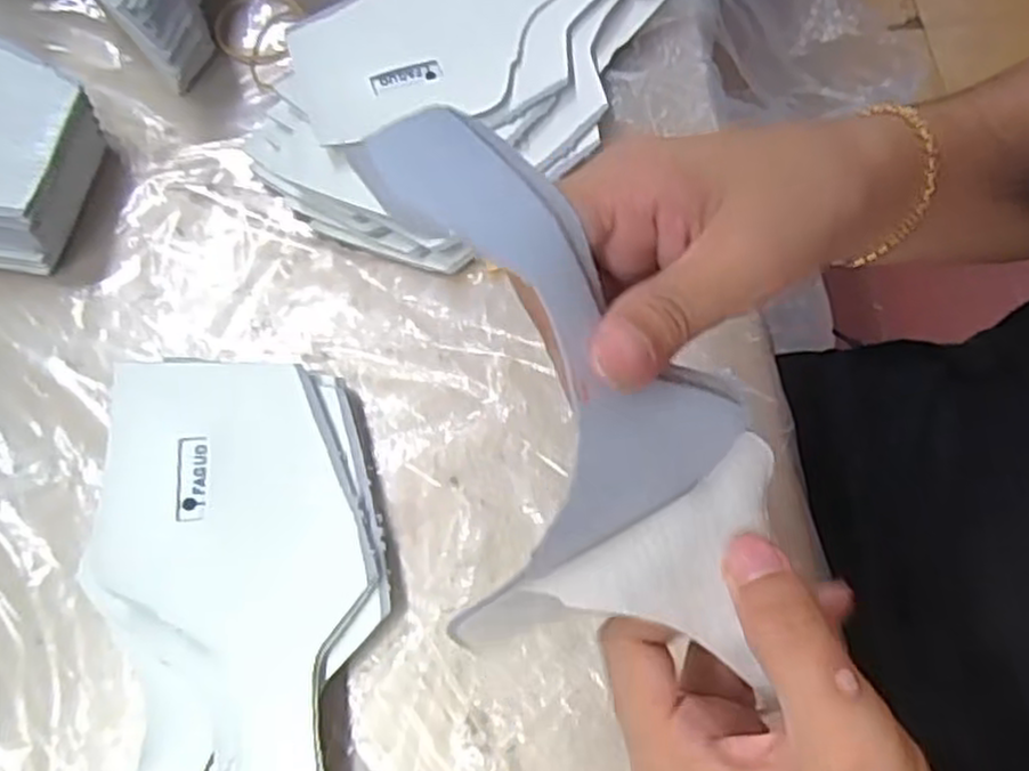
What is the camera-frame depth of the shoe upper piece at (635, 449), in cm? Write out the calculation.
Opposite edges: (353, 146), (766, 697)
Physical span across the line of sight ≈ 18.0 cm
Apparent span = √((766 - 353)² + (697 - 146)²) = 689 px
Focal length ≈ 820 px
Distance = focal length · physical span / apparent span = 820 · 18.0 / 689 = 21.4 cm
